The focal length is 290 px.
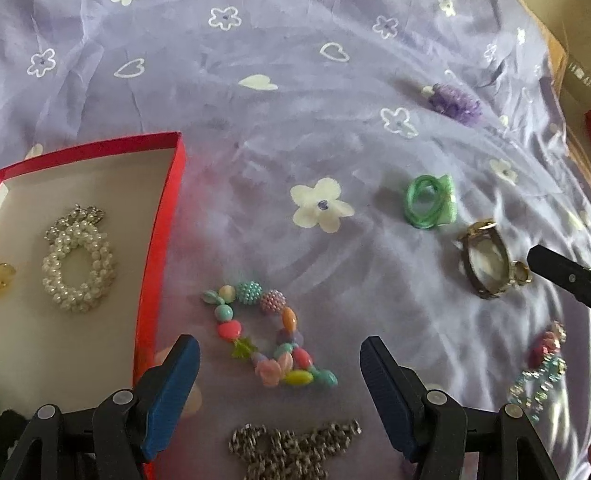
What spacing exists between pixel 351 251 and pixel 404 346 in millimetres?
66

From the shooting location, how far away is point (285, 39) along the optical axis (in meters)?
0.304

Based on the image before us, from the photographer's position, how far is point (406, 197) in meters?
0.196

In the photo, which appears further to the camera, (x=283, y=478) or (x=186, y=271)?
(x=186, y=271)

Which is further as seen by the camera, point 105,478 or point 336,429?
point 336,429

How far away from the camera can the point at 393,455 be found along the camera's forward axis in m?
0.112

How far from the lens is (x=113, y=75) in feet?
0.749

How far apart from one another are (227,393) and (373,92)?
31.4cm

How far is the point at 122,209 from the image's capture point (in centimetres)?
17.1

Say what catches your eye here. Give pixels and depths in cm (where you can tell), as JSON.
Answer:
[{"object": "bedspread", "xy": [246, 53], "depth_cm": 27.7}, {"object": "beaded bracelet", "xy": [267, 335]}, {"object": "red tray", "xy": [157, 249], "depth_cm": 14.1}]

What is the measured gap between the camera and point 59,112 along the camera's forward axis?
0.682 ft

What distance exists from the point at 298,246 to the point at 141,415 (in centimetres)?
13.0

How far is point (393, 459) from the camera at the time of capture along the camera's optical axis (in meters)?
0.110

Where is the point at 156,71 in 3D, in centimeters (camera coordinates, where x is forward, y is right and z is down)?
(23.7, -14.0, -18.0)

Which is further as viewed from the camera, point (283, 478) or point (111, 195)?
point (111, 195)

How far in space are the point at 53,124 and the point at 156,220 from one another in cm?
22.1

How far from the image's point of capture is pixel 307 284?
162 millimetres

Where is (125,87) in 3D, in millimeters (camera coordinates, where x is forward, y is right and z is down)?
(224, -167, -160)
